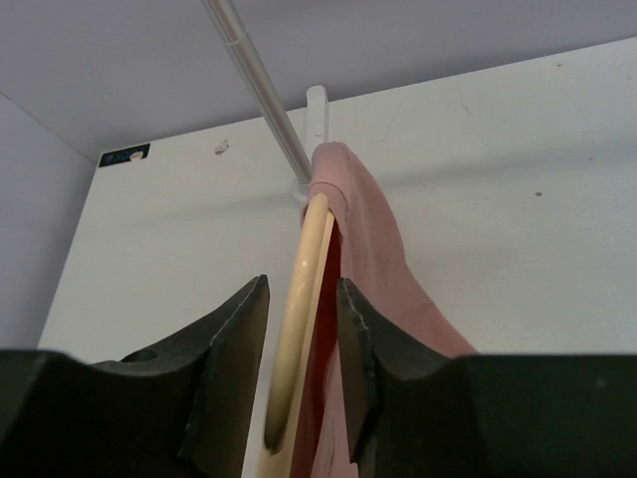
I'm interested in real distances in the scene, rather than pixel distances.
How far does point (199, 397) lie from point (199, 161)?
2.082ft

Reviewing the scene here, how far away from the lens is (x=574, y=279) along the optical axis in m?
0.400

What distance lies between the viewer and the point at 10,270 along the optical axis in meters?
0.590

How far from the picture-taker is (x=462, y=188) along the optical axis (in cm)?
48.5

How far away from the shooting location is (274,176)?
585 mm

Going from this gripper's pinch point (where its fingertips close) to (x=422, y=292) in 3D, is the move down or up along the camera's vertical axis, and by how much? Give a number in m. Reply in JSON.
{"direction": "down", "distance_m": 0.037}

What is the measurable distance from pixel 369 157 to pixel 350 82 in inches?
5.59

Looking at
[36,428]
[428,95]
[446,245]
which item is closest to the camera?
[36,428]

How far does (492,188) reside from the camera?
47.2 cm

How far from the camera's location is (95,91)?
24.32 inches

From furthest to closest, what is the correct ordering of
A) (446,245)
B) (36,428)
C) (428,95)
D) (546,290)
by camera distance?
1. (428,95)
2. (446,245)
3. (546,290)
4. (36,428)

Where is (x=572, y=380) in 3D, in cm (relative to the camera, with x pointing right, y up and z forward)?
(2.2, -1.2, 3.3)

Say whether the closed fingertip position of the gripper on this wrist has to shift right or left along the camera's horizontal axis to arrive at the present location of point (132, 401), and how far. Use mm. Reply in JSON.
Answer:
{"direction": "left", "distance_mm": 16}

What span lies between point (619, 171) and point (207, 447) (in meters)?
0.525

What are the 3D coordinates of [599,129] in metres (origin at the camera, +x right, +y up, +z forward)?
(0.337, 0.138, 0.463)

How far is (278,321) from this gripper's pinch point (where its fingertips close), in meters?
0.344

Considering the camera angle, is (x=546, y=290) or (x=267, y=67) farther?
(x=267, y=67)

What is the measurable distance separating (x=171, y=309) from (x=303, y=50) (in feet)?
1.347

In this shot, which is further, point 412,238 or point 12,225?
point 12,225

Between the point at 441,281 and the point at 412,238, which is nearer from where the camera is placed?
the point at 441,281

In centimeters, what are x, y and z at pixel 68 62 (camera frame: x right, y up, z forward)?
(-37.3, 27.2, 57.2)

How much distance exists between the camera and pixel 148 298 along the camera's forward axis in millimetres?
558

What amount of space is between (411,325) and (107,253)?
490 millimetres

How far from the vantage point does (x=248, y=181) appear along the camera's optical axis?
23.49 inches

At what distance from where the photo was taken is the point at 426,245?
46.6cm

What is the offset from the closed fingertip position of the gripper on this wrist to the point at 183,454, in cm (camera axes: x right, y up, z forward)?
(-1.6, -1.8, -8.5)

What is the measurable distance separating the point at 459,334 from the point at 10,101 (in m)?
0.754
